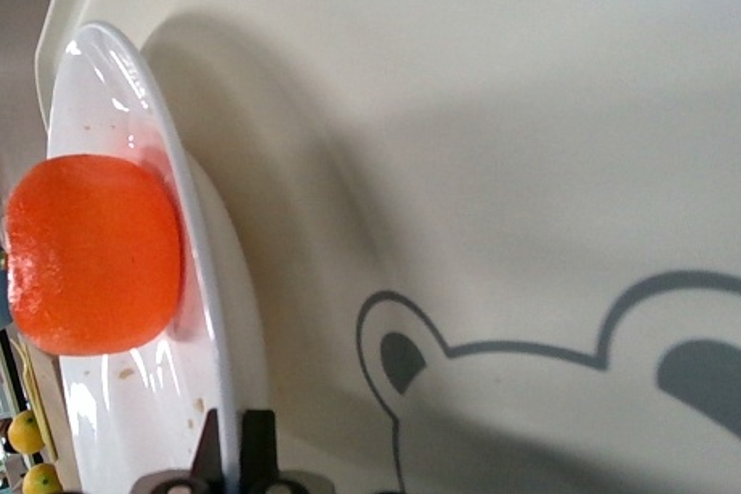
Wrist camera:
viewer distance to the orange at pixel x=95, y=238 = 21 cm
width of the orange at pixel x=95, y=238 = 6 cm
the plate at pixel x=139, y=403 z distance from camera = 29 cm
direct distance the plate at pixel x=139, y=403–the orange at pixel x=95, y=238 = 11 cm
